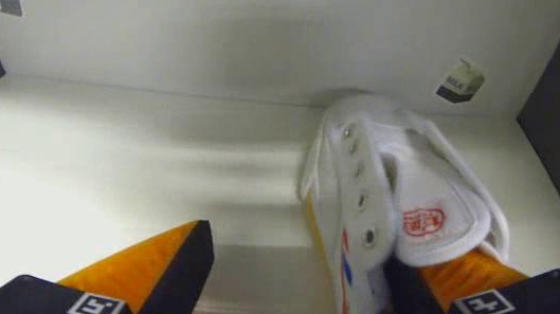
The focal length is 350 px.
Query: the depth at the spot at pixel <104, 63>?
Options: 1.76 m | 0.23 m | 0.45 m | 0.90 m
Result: 0.23 m
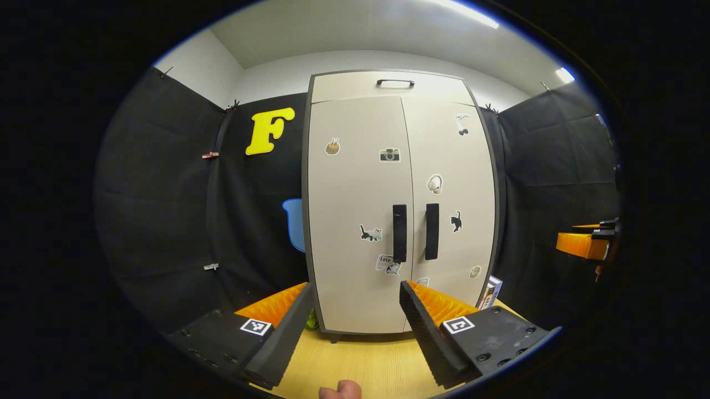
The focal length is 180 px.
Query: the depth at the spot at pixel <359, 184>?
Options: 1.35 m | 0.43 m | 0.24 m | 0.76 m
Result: 0.43 m
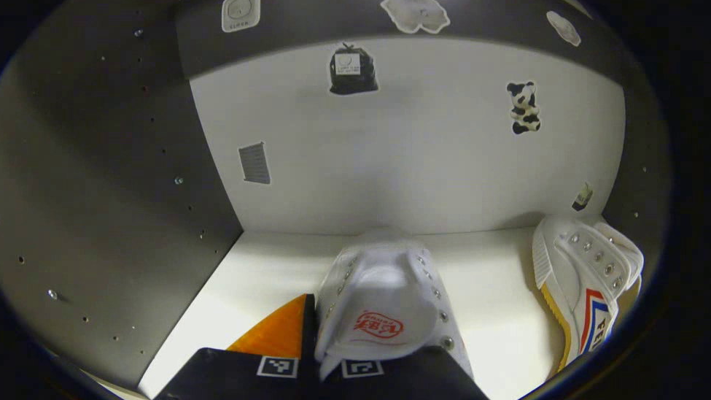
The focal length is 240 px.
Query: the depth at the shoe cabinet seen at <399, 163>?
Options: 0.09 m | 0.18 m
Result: 0.18 m
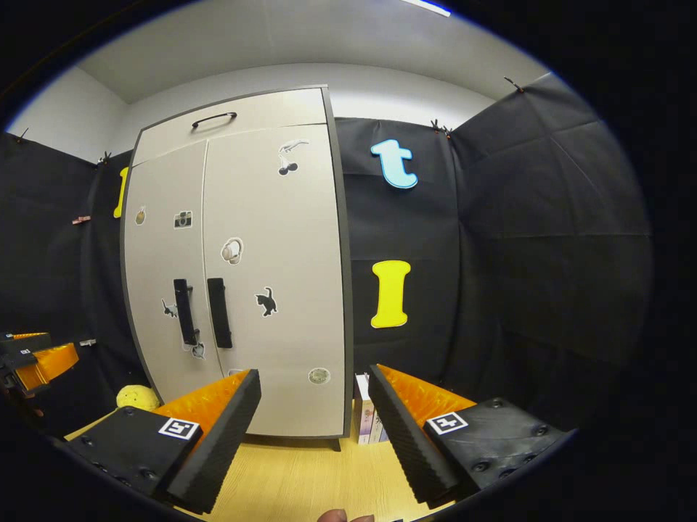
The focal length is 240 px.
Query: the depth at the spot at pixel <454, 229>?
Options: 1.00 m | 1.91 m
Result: 1.00 m
